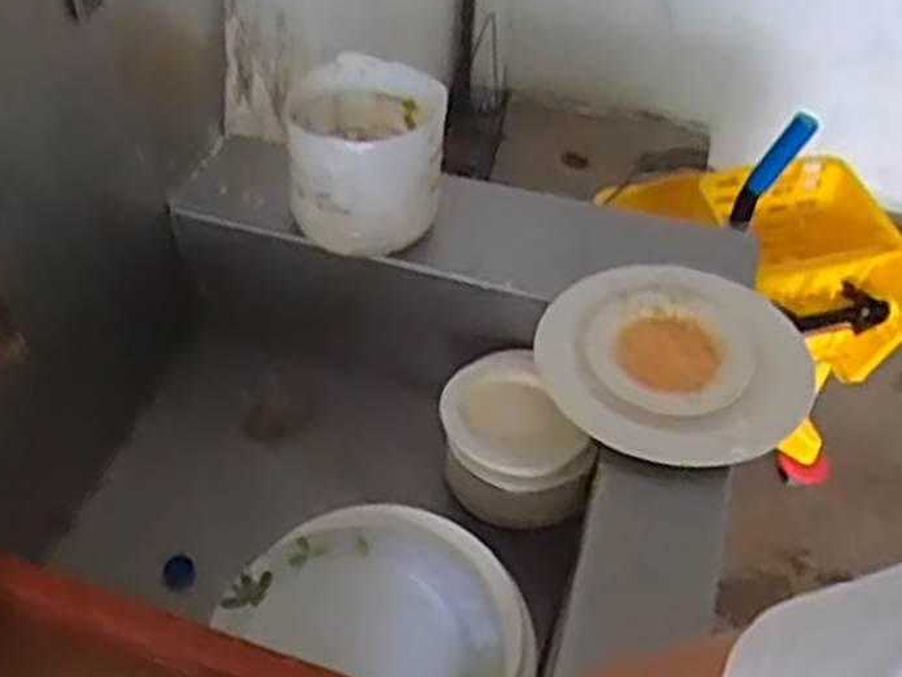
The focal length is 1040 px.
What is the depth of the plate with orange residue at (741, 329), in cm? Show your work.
Edges: (535, 365), (814, 365)
Real size: about 25.8 cm
Apparent size = 814 - 535 = 279 px
Distance = focal length * real size / apparent size = 1040 * 25.8 / 279 = 96.2 cm
